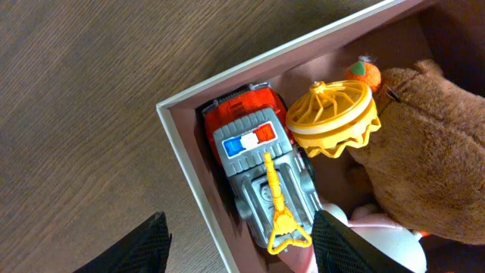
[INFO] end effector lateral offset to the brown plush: 10 centimeters right
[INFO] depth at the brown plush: 13 centimeters
